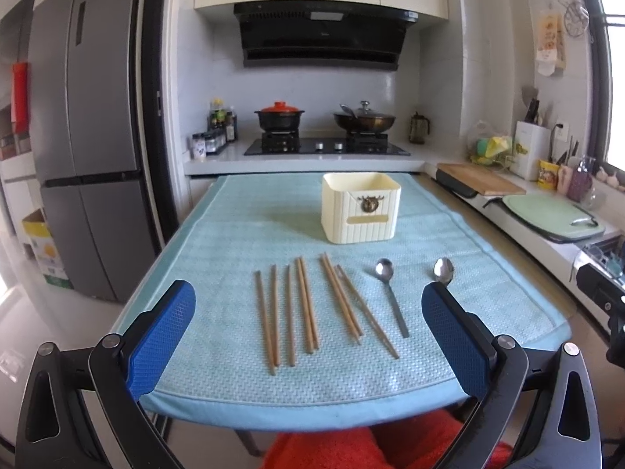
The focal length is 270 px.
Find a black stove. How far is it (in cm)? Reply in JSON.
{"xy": [273, 144], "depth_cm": 124.7}
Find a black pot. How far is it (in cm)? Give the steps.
Position in the image: (271, 120)
Edge pixels: (259, 121), (299, 121)
Apparent size = 299 - 259 = 40 px
True size: about 19.4 cm
Distance = focal length * true size / apparent size = 270 * 19.4 / 40 = 130.9 cm
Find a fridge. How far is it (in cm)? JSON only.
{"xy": [83, 128], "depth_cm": 88.0}
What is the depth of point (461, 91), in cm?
105.3
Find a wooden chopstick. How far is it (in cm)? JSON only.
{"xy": [346, 280], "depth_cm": 46.8}
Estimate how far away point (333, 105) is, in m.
1.53
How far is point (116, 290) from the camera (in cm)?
121.7
